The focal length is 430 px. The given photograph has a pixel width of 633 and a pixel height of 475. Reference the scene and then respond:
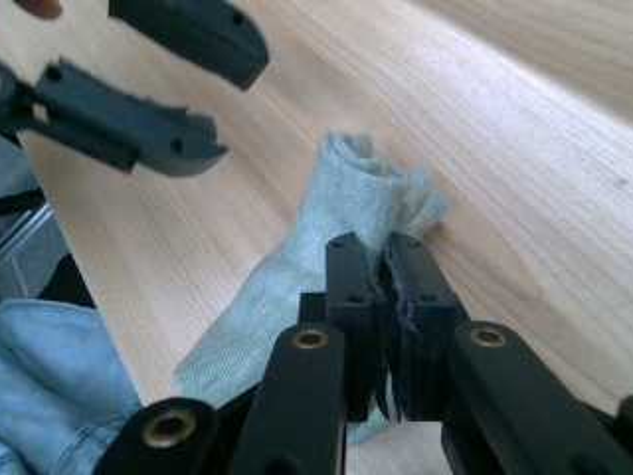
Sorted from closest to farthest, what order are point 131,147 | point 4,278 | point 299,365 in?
1. point 299,365
2. point 131,147
3. point 4,278

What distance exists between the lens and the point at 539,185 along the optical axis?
0.120 metres

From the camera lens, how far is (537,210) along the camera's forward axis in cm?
11.8

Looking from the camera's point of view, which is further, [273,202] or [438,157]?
[273,202]

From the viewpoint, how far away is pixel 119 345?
16.9 cm

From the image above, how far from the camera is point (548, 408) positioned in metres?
0.048

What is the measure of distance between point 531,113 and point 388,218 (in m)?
0.071

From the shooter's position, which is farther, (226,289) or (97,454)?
(97,454)

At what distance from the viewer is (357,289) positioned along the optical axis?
6.9 centimetres

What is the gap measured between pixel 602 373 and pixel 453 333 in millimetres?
66

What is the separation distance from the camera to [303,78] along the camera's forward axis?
0.554ft

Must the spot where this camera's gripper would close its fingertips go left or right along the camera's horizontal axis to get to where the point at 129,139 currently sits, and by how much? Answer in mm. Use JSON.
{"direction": "left", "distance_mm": 55}

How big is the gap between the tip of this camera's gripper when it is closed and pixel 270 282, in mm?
27

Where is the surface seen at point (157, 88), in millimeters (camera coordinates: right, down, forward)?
(-75, -70, 205)

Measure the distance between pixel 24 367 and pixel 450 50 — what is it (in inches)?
11.94

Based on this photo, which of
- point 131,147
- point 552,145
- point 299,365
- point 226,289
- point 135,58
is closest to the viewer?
point 299,365

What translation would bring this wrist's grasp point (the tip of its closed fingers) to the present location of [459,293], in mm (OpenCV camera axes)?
(27, 10, 8)

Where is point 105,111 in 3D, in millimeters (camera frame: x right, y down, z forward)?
(-45, -27, 94)

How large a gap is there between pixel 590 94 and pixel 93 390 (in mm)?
303

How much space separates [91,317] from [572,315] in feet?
0.926

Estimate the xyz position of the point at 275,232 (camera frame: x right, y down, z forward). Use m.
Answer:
(-0.014, -0.002, 0.153)

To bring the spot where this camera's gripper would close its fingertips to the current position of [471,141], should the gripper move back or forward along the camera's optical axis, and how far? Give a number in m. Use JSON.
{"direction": "forward", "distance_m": 0.020}

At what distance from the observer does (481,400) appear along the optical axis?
0.052m

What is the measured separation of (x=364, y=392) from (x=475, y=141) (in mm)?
94

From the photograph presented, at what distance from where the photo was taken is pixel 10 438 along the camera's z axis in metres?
0.230

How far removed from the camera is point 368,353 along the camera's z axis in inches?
2.57

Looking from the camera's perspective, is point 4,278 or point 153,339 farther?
point 4,278
